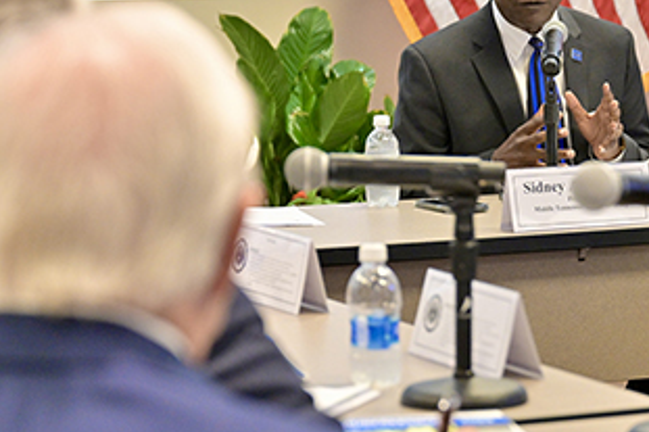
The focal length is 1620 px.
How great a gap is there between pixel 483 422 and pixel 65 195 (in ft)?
4.23

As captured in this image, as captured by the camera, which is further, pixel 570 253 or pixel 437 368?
pixel 570 253

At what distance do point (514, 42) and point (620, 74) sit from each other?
347 millimetres

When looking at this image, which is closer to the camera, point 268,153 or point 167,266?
point 167,266

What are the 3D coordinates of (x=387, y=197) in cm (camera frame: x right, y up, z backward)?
(17, 5, -435)

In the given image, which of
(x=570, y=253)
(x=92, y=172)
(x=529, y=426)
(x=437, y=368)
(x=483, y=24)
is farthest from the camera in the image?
(x=483, y=24)

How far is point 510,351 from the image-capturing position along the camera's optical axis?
242 centimetres

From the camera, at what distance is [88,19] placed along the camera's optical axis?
3.29 ft

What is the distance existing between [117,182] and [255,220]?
2.99 m

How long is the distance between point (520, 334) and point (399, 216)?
1.61 meters

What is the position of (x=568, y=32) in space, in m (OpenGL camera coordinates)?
(0.72, 0.54, -4.76)

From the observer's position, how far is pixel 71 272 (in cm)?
94

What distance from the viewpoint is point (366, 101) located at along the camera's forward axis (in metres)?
5.99

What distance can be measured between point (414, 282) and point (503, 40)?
140 centimetres

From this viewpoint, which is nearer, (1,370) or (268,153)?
(1,370)

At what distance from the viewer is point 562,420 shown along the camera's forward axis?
217cm

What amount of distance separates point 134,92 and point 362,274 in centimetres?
170

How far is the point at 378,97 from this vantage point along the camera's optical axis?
6947 millimetres

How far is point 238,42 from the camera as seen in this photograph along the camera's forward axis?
625cm

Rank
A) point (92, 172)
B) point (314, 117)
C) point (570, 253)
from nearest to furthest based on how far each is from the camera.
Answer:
point (92, 172) → point (570, 253) → point (314, 117)

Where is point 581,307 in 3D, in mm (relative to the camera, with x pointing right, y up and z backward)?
(574, -205, -3596)

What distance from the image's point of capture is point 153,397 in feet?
3.08

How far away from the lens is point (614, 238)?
11.7 ft
